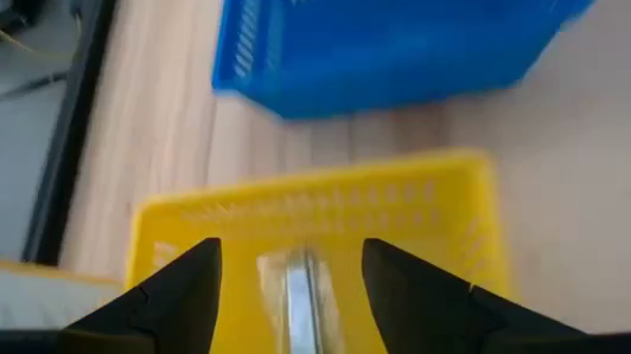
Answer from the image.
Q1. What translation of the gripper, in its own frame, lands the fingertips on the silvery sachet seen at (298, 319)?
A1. Right: 8 mm; down: 61 mm; forward: 50 mm.

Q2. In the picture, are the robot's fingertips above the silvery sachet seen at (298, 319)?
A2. Yes.

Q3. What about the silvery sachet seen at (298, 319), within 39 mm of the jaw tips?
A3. No.

